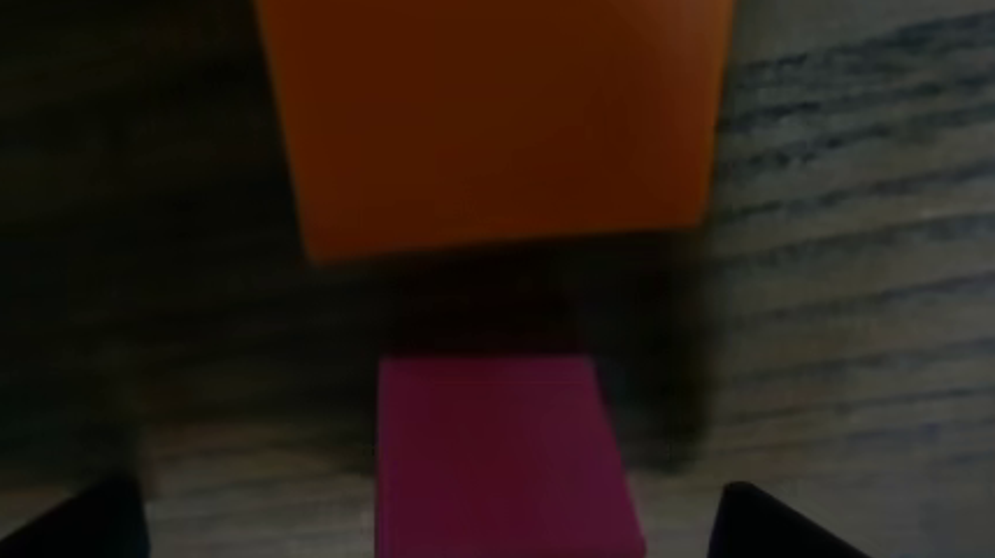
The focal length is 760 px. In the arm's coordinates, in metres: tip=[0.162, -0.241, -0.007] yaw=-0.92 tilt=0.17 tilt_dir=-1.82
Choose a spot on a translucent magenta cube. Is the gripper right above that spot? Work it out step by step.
Translucent magenta cube: at (503, 491)
Where the gripper would land: (417, 474)
Error right in the picture ≈ 0.008 m
Error up in the picture ≈ 0.023 m, ignoring height (the point only appears below the landing spot because of the viewpoint)
Picture right, in the arm's axes = (cos(yaw), sin(yaw)) = (cos(-0.92), sin(-0.92)) = (0.606, -0.796)
Picture up, in the arm's axes = (-sin(yaw), cos(yaw)) = (0.796, 0.606)
Move = error right × picture right + error up × picture up = 0.008 × (0.606, -0.796) + 0.023 × (0.796, 0.606) = (0.023, 0.008) m
New position = tip + move = (0.162, -0.241) + (0.023, 0.008) = (0.185, -0.233) m
Length of the move = √(0.023² + 0.008²) = 0.024 m
Lined up (within 0.02 m)? 0.024 ≥ 0.02, so no
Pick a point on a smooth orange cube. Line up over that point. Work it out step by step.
Smooth orange cube: at (494, 38)
Where the gripper would land: (417, 474)
Error right in the picture ≈ 0.006 m
Error up in the picture ≈ 0.070 m
Picture right, in the arm's axes = (cos(yaw), sin(yaw)) = (cos(-0.92), sin(-0.92)) = (0.606, -0.796)
Picture up, in the arm's axes = (-sin(yaw), cos(yaw)) = (0.796, 0.606)
Move = error right × picture right + error up × picture up = 0.006 × (0.606, -0.796) + 0.070 × (0.796, 0.606) = (0.059, 0.038) m
New position = tip + move = (0.162, -0.241) + (0.059, 0.038) = (0.221, -0.203) m
Length of the move = √(0.059² + 0.038²) = 0.070 m
Lined up already (within 0.02 m)? 0.070 ≥ 0.02, so no
